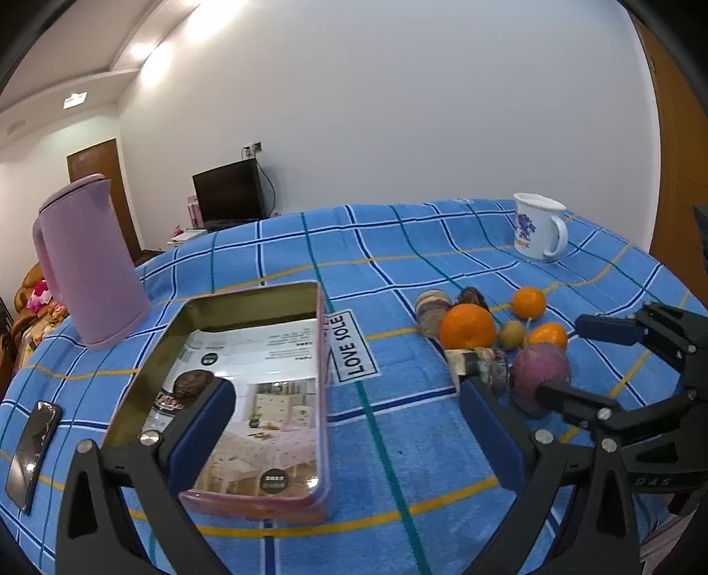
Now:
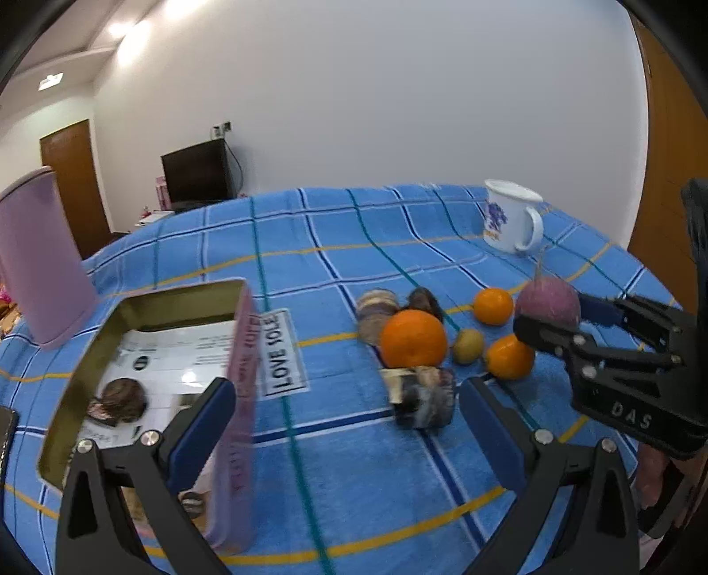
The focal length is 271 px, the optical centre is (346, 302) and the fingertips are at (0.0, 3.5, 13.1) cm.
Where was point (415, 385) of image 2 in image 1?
[475, 360]
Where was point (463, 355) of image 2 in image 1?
[508, 342]
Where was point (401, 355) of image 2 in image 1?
[459, 340]
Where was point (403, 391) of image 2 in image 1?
[466, 365]
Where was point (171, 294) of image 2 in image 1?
[240, 296]
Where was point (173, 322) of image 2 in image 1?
[238, 323]
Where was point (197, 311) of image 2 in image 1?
[263, 312]
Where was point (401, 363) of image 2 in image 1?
[460, 346]
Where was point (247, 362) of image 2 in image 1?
[324, 353]
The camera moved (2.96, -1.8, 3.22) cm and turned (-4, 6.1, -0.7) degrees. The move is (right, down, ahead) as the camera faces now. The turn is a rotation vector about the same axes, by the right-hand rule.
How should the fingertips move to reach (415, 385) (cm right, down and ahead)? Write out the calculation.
In image 1: (475, 360)
Lens distortion: large, but it mostly cancels out here
Corrected for the turn = (475, 360) rotated by (4, -6.1, 0.7) degrees = (439, 340)
Disparity in y = 340 - 385 = -45 px
Pixels from centre = 340 - 302 = 38 px
Depth = (focal length × move down - pixels from centre × move ahead) / disparity = (271 × (-1.8) - 38 × 3.22) / (-45) = (-487.8 - 122.36) / (-45) = -610.16 / (-45) = 13.6 cm
Right of the camera ≈ 3.7 cm
Down from the camera ≈ 4.4 cm
Offset = (right, down, depth) - fingertips = (3.7, 4.4, 13.6) - (0.0, 3.5, 13.1) = (3.7, 0.9, 0.5) cm
Between the fingers? maybe
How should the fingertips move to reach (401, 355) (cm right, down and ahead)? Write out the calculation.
In image 1: (459, 340)
Lens distortion: small
Corrected for the turn = (459, 340) rotated by (4, -6.1, 0.7) degrees = (425, 321)
Disparity in y = 321 - 355 = -34 px
Pixels from centre = 321 - 302 = 19 px
Depth = (focal length × move down - pixels from centre × move ahead) / disparity = (271 × (-1.8) - 19 × 3.22) / (-34) = (-487.8 - 61.18) / (-34) = -548.98 / (-34) = 16.1 cm
Right of the camera = (x - centre x) × depth / focal length = (401 - 346) × 16.1 / 271 = 3.3 cm
Down from the camera = (y - centre y) × depth / focal length = (355 - 302) × 16.1 / 271 = 3.1 cm
Offset = (right, down, depth) - fingertips = (3.3, 3.1, 16.1) - (0.0, 3.5, 13.1) = (3.3, -0.4, 3.0) cm
Between the fingers? no
